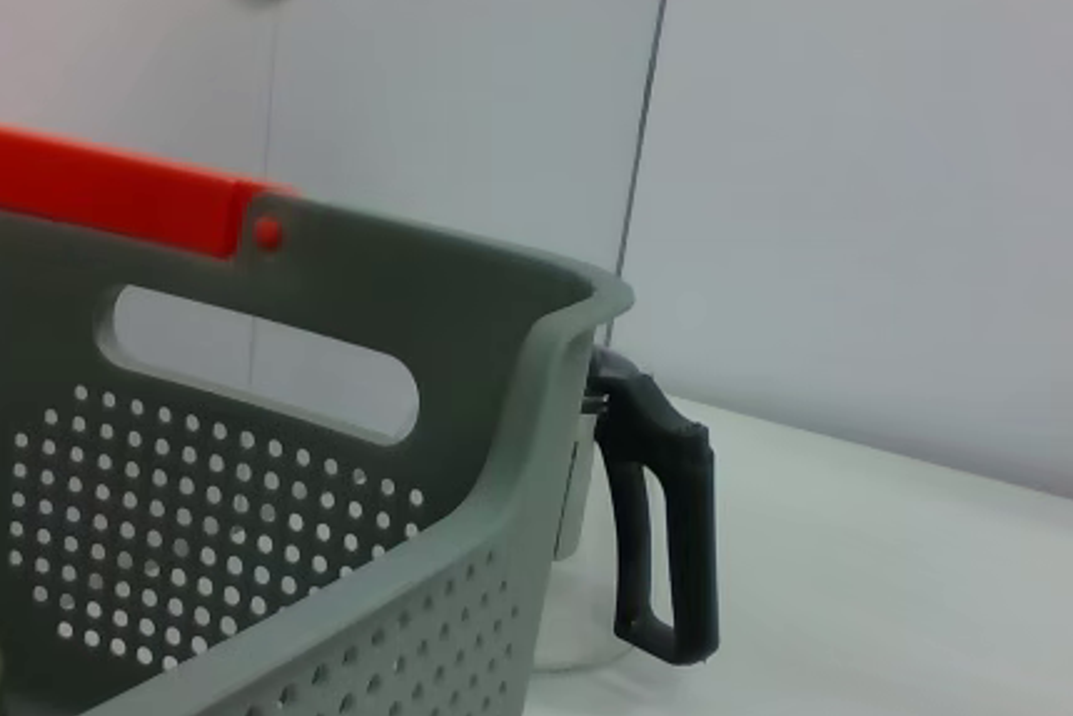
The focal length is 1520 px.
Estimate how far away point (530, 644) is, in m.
0.380
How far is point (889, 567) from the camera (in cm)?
74.9
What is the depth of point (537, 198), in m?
0.879
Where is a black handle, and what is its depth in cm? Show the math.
Pixel: (645, 430)
Edges: (646, 375), (676, 665)
Apparent size = sqrt((676 - 646)^2 + (665 - 375)^2) = 292 px
Real size ≈ 11.0 cm
Depth = focal length * real size / apparent size = 1520 * 11.0 / 292 = 57.3 cm
